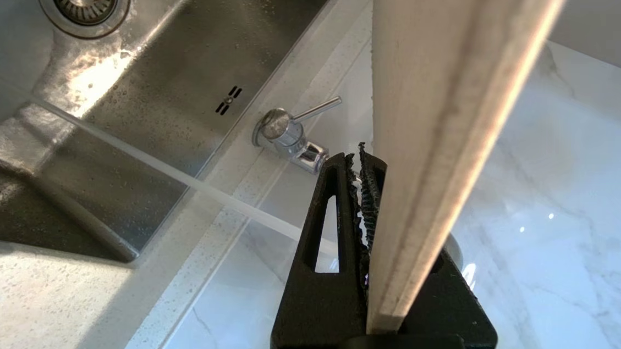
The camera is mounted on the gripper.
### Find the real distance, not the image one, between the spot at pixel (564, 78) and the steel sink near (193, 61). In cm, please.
approx 64.3 centimetres

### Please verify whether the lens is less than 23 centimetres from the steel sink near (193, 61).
No.

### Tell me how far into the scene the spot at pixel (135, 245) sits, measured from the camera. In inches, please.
Maybe 18.5 inches.

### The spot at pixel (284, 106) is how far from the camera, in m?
Roughly 0.599 metres from the viewpoint.

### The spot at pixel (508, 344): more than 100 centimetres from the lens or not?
No.

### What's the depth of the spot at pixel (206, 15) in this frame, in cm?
57.9 centimetres, roughly.

